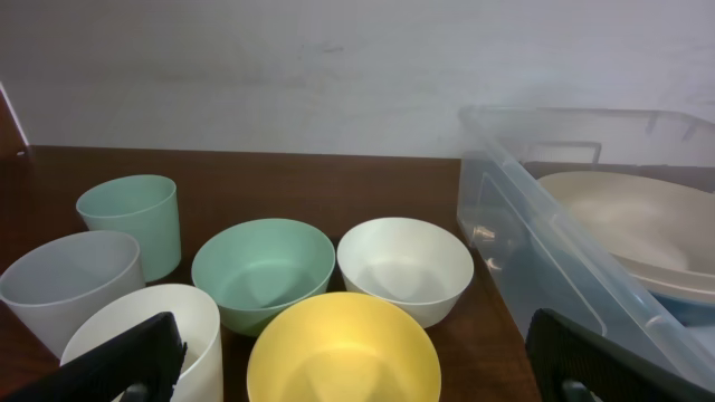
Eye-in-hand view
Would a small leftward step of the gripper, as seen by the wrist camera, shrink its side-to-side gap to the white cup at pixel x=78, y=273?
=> yes
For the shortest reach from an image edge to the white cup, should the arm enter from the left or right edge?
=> left
